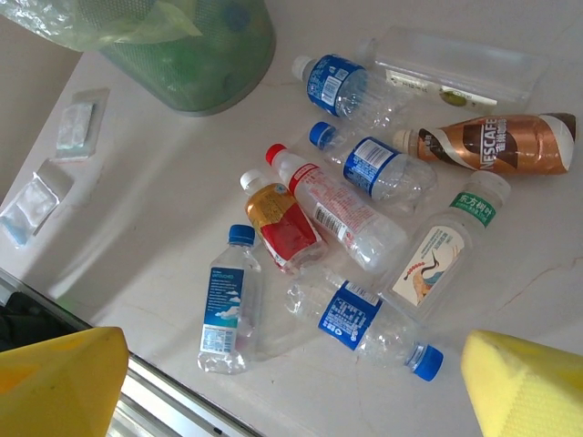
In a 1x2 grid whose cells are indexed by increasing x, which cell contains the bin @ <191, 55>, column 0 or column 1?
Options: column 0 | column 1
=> column 0
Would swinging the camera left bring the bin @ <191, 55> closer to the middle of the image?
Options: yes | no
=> yes
